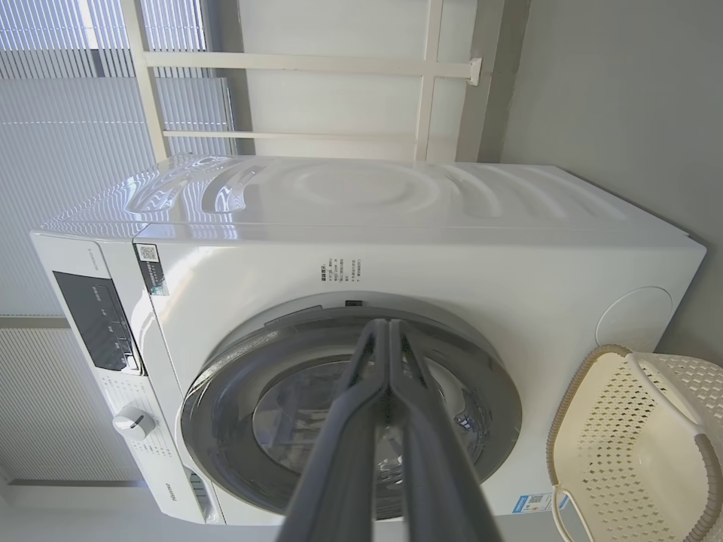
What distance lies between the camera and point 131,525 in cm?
164.2

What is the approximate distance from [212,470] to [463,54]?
114.0 centimetres

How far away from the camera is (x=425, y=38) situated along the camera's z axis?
991mm

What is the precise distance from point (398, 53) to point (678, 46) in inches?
27.82

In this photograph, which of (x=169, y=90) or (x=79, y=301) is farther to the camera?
(x=169, y=90)

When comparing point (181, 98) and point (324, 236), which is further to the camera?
point (181, 98)

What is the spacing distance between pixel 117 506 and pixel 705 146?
7.749 feet

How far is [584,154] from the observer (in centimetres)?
69.6

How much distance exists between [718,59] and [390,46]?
2.569 feet

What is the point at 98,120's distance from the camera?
109.6 cm

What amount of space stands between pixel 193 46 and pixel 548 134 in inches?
37.49

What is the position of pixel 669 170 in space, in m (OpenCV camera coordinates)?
(0.431, -0.141, 0.490)

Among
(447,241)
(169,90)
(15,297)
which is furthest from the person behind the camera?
(15,297)

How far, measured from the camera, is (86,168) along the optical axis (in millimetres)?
1160

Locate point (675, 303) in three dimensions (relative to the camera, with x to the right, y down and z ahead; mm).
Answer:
(396, 42, 444)

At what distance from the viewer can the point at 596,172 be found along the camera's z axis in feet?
2.154

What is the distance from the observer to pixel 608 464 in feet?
1.736

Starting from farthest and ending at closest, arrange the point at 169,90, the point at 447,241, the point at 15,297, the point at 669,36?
the point at 15,297
the point at 169,90
the point at 669,36
the point at 447,241

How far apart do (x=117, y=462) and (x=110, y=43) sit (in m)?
1.717

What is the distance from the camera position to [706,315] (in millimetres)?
431

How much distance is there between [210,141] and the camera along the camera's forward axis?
1.109 metres

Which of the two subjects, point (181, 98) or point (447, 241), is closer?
point (447, 241)

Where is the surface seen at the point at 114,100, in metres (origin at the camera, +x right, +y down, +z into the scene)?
(-0.709, -0.491, 1.071)
